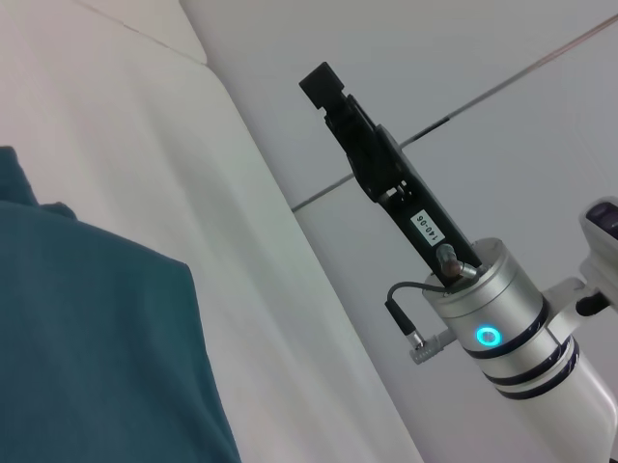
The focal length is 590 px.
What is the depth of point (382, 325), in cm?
68.2
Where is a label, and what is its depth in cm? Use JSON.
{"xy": [421, 221], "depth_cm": 37.7}
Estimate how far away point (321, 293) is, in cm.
63.0
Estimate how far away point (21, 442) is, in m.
0.229
